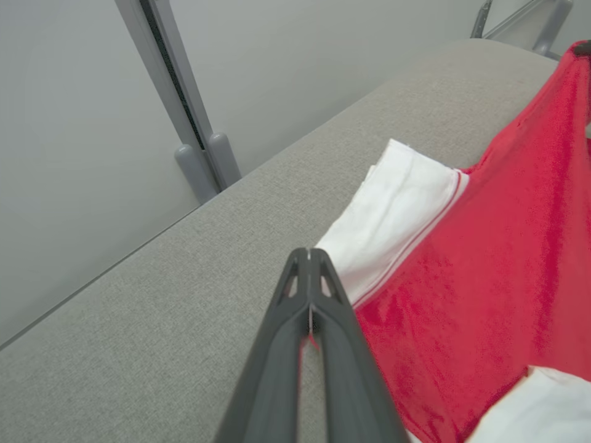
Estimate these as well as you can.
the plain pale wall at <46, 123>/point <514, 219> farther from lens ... plain pale wall at <46, 123>
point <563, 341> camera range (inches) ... 8
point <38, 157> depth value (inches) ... 17
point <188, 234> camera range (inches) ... 13
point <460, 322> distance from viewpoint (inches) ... 9
